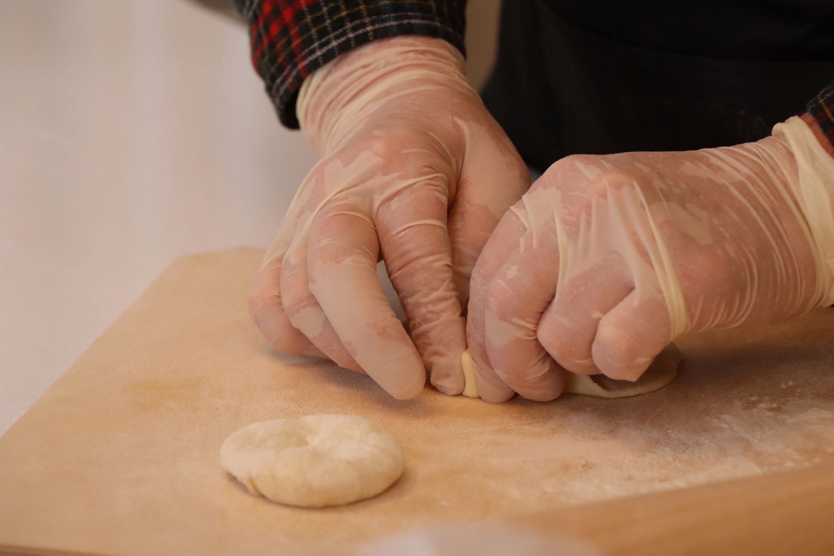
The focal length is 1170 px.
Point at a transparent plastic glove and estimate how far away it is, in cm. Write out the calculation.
Position in the image: (392, 212)
Edges: (357, 369), (425, 39)
Apparent size = √((425 − 357)² + (369 − 39)²) = 337 px
Actual size ≈ 17.2 cm
Distance from the camera = focal length × actual size ÷ apparent size = 1170 × 17.2 ÷ 337 = 59.7 cm
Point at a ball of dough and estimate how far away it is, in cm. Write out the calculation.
Position in the image: (313, 459)
Edges: (220, 458), (402, 461)
Apparent size = √((402 − 220)² + (461 − 458)²) = 182 px
Actual size ≈ 7.7 cm
Distance from the camera = focal length × actual size ÷ apparent size = 1170 × 7.7 ÷ 182 = 49.5 cm
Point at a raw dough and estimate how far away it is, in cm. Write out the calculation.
Position in the image: (600, 380)
Edges: (465, 383), (676, 373)
Apparent size = √((676 − 465)² + (383 − 373)²) = 211 px
Actual size ≈ 10.5 cm
Distance from the camera = focal length × actual size ÷ apparent size = 1170 × 10.5 ÷ 211 = 58.2 cm
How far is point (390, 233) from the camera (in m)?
0.586
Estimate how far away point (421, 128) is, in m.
0.618
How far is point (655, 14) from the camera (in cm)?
72.5
